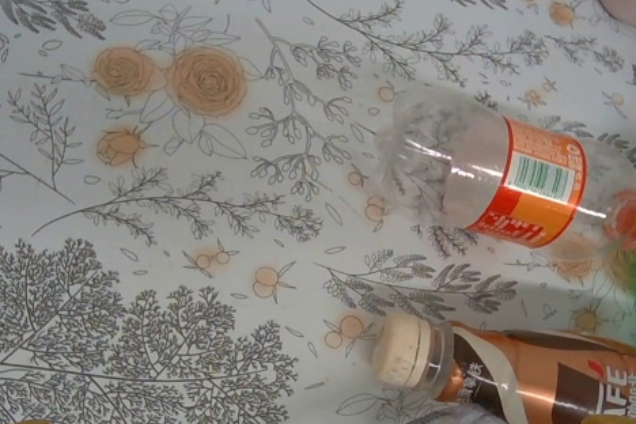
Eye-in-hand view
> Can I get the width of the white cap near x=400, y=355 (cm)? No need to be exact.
2 cm
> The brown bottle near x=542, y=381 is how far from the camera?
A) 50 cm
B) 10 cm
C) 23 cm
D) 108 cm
C
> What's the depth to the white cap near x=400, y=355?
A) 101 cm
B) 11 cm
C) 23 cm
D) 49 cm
C
